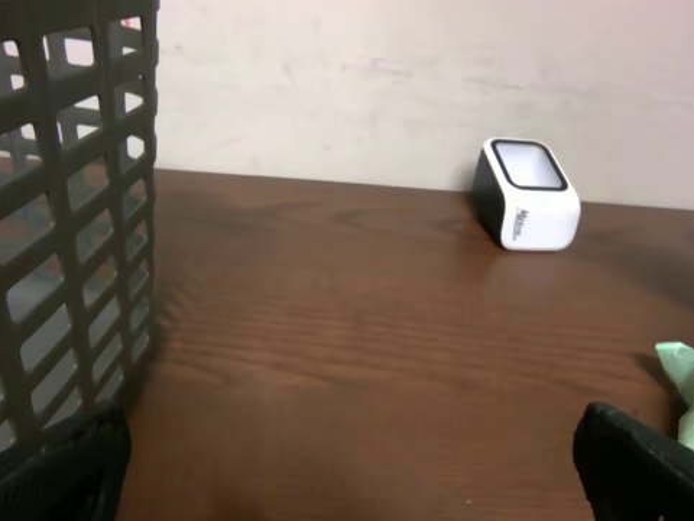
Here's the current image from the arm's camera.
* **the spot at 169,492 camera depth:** 0.24 meters
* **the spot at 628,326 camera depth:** 0.41 meters
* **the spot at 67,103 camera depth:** 0.15 meters
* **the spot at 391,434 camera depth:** 0.29 meters
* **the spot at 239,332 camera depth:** 0.35 meters
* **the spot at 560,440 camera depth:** 0.30 meters
